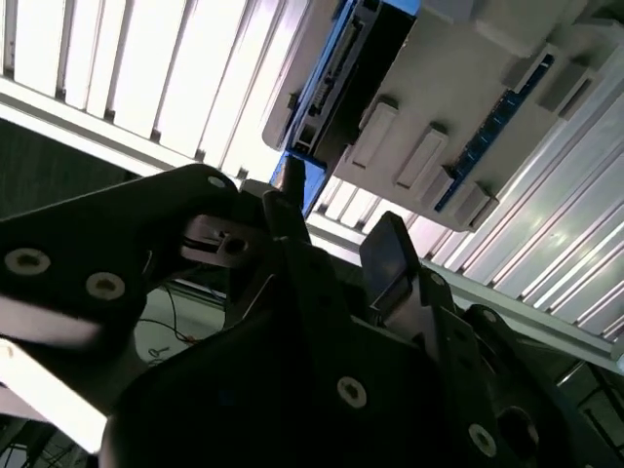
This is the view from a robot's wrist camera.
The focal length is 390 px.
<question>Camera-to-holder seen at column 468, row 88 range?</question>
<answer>approx. 29.1 cm</answer>
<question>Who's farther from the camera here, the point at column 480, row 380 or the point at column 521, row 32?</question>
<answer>the point at column 521, row 32</answer>
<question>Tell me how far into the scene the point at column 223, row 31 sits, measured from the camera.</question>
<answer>approx. 28.0 cm</answer>
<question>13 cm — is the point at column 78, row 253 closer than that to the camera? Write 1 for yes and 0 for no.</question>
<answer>1</answer>
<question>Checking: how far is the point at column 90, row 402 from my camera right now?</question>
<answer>approx. 5.9 cm</answer>
